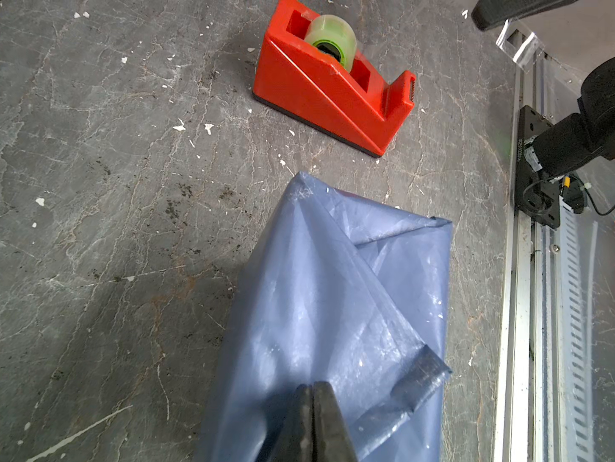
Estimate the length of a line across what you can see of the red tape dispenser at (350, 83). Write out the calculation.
Actual span ≈ 13.9 cm
Edges: (263, 42), (409, 112)
Span in pixels = √((409 - 263)² + (112 - 42)²) = 162 px
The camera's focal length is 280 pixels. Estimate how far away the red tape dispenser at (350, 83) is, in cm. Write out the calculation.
Depth = focal length × actual span / span in pixels = 280 × 13.9 / 162 = 24.0 cm
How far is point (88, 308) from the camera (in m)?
0.18
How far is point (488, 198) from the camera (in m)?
0.36
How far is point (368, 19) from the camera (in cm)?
39.5
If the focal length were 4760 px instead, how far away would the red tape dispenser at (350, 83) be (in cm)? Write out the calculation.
Depth = focal length × actual span / span in pixels = 4760 × 13.9 / 162 = 408.4 cm
